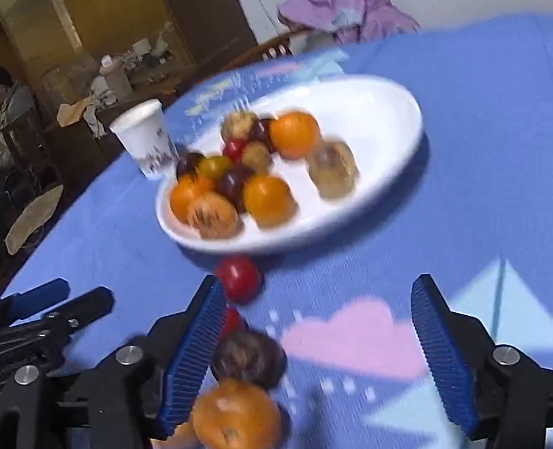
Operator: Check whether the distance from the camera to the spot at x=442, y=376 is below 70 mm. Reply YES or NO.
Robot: NO
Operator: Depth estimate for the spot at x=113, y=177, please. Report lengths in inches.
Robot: 20.7 in
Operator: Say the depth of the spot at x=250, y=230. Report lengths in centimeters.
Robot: 30.6 cm
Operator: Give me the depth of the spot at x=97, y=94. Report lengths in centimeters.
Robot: 134.0 cm
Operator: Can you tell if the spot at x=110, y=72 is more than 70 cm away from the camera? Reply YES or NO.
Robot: YES
